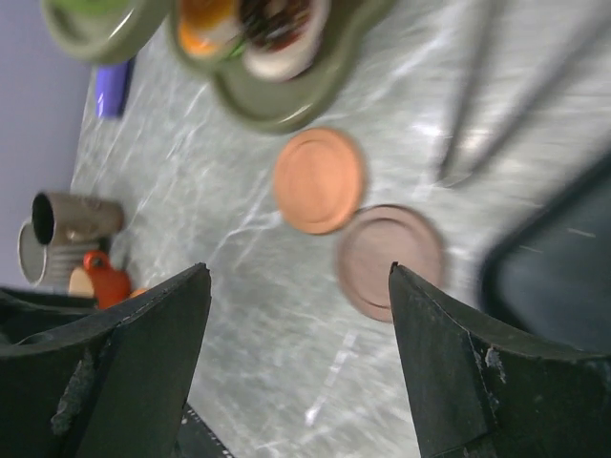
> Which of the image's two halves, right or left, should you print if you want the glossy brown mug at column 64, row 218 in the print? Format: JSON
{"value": "left"}
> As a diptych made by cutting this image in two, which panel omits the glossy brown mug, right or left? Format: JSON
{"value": "right"}
